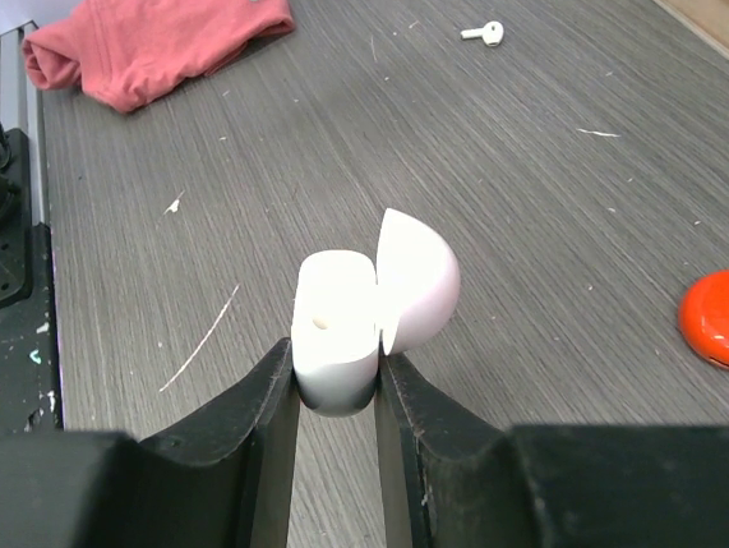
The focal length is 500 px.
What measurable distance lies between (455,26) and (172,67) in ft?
0.789

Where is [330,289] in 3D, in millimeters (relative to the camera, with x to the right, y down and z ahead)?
(-9, 4, 124)

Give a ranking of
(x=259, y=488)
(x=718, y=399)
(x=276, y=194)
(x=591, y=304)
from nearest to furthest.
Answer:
1. (x=259, y=488)
2. (x=718, y=399)
3. (x=591, y=304)
4. (x=276, y=194)

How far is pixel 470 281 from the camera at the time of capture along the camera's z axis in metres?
0.284

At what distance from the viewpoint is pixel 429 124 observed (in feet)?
1.164

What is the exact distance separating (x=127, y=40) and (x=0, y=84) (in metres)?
0.179

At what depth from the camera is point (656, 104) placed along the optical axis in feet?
1.066

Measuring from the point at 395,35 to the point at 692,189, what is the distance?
25.3 cm

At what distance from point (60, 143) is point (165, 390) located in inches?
11.11

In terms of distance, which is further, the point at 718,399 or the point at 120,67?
the point at 120,67

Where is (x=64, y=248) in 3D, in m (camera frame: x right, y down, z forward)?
(-0.224, -0.019, 0.364)

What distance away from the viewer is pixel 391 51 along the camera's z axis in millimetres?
407

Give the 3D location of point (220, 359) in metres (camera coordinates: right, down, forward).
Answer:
(-0.084, 0.050, 0.288)

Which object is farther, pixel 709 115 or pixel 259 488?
pixel 709 115

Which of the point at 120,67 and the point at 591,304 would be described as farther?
the point at 120,67

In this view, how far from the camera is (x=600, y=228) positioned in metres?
0.286

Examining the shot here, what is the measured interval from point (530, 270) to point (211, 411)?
0.746 ft

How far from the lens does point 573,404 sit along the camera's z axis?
239mm

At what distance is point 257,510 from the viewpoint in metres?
0.076

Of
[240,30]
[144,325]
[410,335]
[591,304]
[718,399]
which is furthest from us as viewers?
[240,30]

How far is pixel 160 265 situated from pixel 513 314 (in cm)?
23.0

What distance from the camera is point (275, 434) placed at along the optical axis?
3.65 inches

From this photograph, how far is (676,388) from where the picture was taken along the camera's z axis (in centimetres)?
23.4
